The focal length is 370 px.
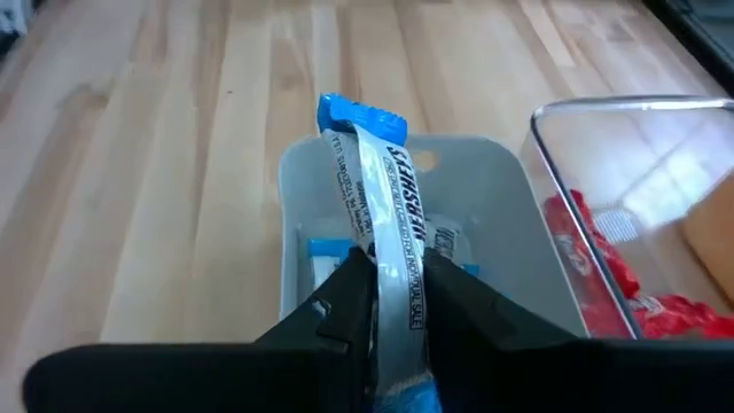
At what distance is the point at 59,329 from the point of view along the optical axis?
8.44 inches

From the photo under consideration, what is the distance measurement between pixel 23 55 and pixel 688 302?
1.833ft

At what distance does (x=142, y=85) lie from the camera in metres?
0.325

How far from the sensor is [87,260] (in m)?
0.237

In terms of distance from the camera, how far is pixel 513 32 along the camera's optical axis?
431 millimetres

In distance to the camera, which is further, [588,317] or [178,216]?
[178,216]

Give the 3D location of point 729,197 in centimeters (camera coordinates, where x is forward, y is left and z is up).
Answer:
(25.0, -24.7, 0.5)

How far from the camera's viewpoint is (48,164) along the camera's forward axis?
0.272m

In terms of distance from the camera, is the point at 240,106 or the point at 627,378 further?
the point at 240,106

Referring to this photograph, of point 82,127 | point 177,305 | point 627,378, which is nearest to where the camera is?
point 627,378

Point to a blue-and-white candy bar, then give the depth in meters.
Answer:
[379,185], 0.096 meters

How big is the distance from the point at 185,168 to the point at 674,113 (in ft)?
1.548

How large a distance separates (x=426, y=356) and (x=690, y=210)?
310 mm

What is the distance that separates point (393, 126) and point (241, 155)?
0.697 feet

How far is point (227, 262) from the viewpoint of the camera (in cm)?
24.7

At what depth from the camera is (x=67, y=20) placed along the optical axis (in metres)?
0.362

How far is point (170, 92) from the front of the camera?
32.5cm

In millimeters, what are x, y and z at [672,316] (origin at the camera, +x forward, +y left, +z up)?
(230, -192, -69)
